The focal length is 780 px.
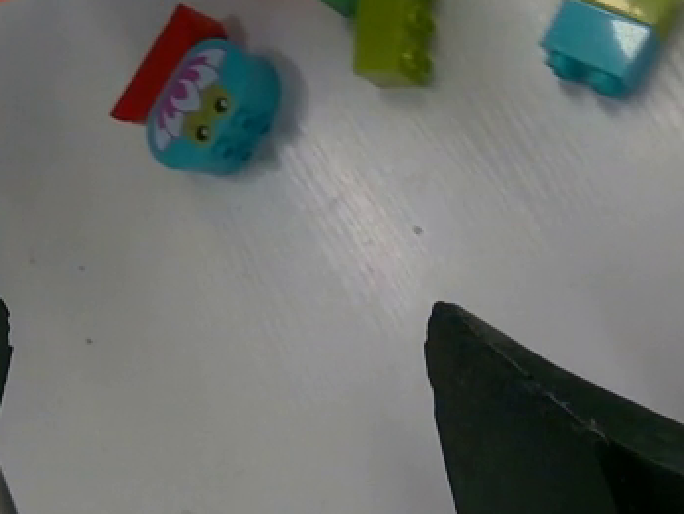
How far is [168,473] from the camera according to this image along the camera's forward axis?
38.2cm

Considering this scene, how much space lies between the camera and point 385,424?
338mm

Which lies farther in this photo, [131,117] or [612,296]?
[131,117]

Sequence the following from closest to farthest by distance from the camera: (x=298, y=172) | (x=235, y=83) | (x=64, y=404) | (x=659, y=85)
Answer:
(x=659, y=85)
(x=235, y=83)
(x=298, y=172)
(x=64, y=404)

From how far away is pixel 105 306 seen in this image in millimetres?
398

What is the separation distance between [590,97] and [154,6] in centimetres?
21.7

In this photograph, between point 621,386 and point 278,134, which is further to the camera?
point 278,134

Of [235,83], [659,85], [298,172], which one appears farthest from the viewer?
[298,172]

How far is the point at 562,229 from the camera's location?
0.310m

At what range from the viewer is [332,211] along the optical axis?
34.7 centimetres

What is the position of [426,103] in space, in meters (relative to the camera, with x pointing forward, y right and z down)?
(0.330, 0.035, -0.065)

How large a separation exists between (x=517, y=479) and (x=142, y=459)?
1.048 ft

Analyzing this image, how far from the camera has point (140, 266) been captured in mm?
389

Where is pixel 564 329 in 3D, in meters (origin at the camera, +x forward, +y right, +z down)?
(0.310, 0.084, 0.028)

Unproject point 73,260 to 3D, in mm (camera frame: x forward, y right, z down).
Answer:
(408, -146, 2)

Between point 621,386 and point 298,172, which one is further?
point 298,172

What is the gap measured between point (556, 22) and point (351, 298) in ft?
0.456

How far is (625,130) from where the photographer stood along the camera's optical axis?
0.987ft

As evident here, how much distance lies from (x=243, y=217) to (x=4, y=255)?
16.1 cm

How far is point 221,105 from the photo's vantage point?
33.8 centimetres

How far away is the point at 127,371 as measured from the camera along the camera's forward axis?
39.3cm

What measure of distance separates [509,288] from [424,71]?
0.309 feet

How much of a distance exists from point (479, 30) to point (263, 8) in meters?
0.104
